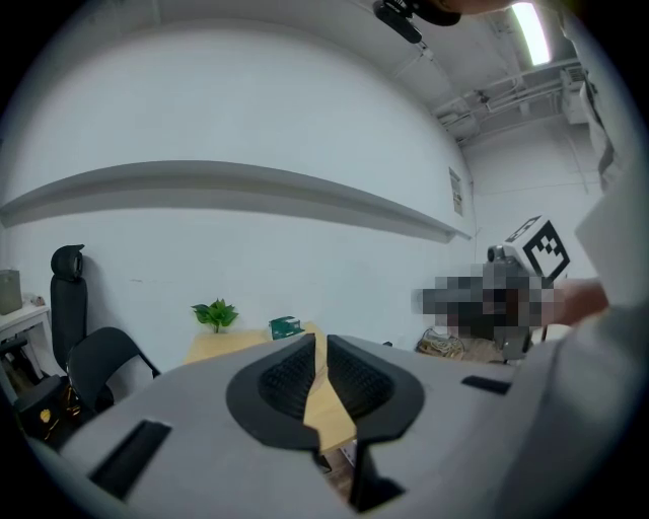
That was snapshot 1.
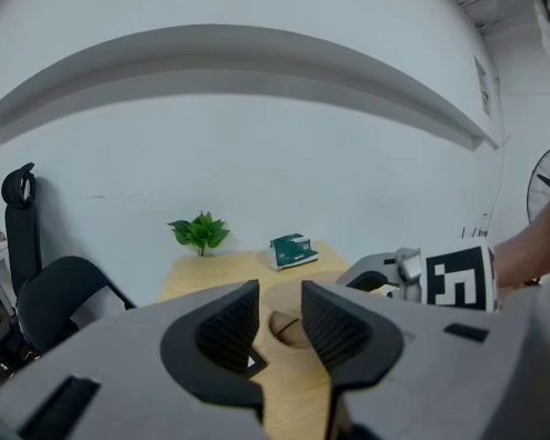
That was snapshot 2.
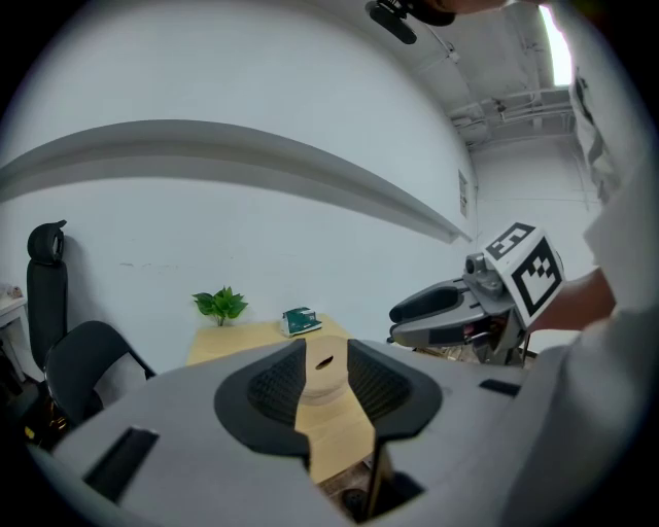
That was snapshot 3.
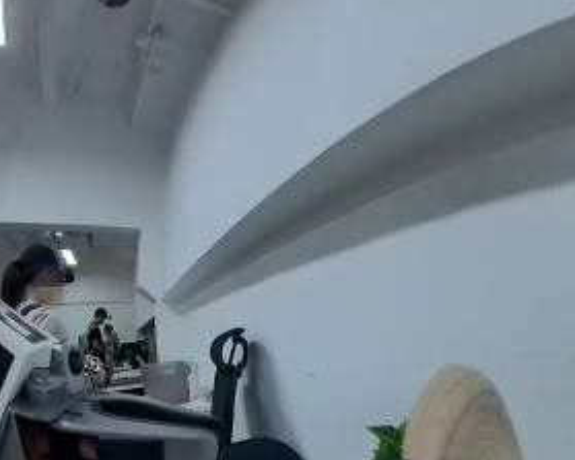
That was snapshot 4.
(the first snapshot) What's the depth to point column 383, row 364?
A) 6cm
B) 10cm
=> A
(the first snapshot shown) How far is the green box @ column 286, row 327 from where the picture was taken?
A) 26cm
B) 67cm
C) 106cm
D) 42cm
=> B
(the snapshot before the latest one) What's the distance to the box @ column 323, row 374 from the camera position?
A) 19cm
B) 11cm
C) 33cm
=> C
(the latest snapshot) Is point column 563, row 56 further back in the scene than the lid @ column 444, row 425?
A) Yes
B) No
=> A
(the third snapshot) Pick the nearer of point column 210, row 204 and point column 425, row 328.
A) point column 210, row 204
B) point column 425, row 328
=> B
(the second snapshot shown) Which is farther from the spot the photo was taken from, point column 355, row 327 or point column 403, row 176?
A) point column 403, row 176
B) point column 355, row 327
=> A
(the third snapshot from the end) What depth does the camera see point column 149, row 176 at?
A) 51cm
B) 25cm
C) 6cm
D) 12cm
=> A
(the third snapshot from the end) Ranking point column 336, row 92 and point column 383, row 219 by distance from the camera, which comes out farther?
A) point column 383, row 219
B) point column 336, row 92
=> A
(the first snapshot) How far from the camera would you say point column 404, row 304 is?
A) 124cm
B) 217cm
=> A
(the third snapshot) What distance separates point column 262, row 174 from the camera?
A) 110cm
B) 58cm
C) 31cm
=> B
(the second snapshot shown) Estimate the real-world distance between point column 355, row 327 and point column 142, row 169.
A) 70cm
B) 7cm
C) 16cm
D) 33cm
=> A
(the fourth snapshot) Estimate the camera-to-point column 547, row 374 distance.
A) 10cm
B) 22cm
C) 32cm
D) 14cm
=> C
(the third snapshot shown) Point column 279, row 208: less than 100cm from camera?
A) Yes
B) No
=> A
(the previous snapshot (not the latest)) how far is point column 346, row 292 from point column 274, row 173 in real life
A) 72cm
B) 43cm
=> A
